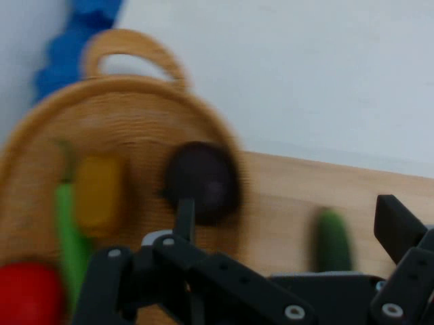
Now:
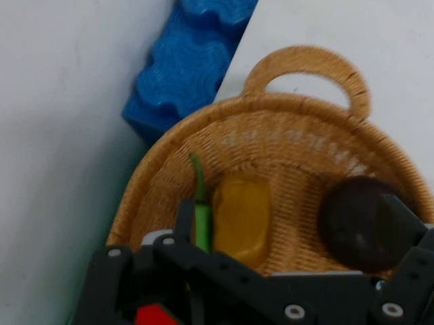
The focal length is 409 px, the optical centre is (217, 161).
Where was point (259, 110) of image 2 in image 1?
[107, 94]
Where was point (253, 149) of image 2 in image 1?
[117, 131]
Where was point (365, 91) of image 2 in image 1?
[177, 65]
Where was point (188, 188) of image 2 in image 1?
[59, 171]
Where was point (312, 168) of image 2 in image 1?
[169, 142]
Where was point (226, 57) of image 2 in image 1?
hidden
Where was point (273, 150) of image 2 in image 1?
[135, 130]
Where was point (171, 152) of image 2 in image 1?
[31, 139]
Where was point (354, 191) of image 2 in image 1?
[181, 155]
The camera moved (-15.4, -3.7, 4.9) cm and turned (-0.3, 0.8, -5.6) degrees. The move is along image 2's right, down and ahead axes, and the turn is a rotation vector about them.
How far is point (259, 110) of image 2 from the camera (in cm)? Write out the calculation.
Match in image 1: (107, 94)
Lens distortion: small
With the camera's turn undone = (107, 94) rotated by (0.3, -0.8, 5.6) degrees = (108, 81)
Shift in x = 108 − 259 = -151 px
Pixels from centre = 108 − 217 = -109 px
Depth = (focal length × move right − pixels from centre × move ahead) ÷ shift = (409 × (-15.4) − (-109) × 4.9) ÷ (-151) = (-6298.6 − (-534.1)) ÷ (-151) = -5764.5 ÷ (-151) = 38.2 cm
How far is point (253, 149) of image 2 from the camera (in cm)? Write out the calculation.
Match in image 1: (117, 131)
Lens distortion: small
With the camera's turn undone = (117, 131) rotated by (0.3, -0.8, 5.6) degrees = (114, 119)
Shift in x = 114 − 253 = -139 px
Pixels from centre = 114 − 217 = -103 px
Depth = (focal length × move right − pixels from centre × move ahead) ÷ shift = (409 × (-15.4) − (-103) × 4.9) ÷ (-139) = (-6298.6 − (-504.7)) ÷ (-139) = -5793.9 ÷ (-139) = 41.7 cm
